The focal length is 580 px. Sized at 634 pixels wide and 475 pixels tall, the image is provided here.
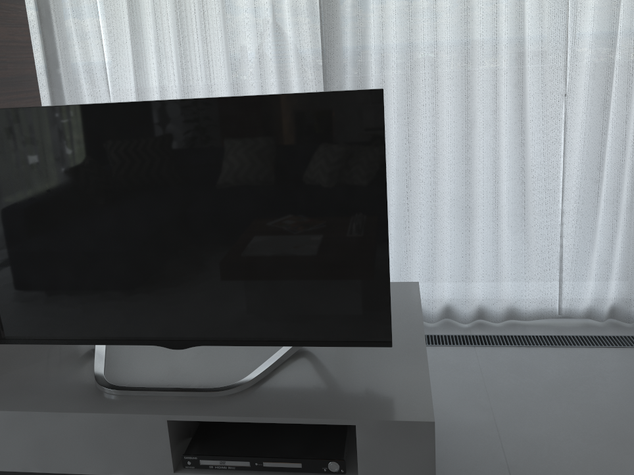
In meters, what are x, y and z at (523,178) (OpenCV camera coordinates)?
(0.96, -0.28, 2.70)

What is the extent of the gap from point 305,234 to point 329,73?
1374 millimetres

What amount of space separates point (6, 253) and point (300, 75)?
156 centimetres

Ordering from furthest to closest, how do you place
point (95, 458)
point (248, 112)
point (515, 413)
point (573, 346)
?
point (573, 346) → point (515, 413) → point (95, 458) → point (248, 112)

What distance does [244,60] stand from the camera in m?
2.77

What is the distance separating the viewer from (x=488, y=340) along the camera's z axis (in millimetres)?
2854

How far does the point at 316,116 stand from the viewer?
145cm

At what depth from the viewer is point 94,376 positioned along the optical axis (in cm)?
174

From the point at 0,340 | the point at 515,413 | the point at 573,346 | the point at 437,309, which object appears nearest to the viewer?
the point at 0,340

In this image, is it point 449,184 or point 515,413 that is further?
point 449,184

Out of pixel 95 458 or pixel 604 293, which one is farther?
pixel 604 293

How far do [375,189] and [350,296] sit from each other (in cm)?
31

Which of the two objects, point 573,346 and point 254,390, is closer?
point 254,390

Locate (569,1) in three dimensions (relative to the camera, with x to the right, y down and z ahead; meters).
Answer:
(1.11, -1.04, 2.47)

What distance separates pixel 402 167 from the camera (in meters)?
2.78

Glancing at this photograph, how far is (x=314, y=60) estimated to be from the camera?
2.73 m

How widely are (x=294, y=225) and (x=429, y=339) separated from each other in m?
1.54

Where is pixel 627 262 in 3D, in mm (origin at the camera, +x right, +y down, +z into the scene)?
(1494, 118, 2817)

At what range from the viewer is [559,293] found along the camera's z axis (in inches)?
114

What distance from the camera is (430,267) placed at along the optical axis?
2.92 metres

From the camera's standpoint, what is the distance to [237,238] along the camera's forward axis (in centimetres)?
159

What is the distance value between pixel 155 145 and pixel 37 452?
2.91ft

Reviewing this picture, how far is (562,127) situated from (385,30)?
36.7 inches
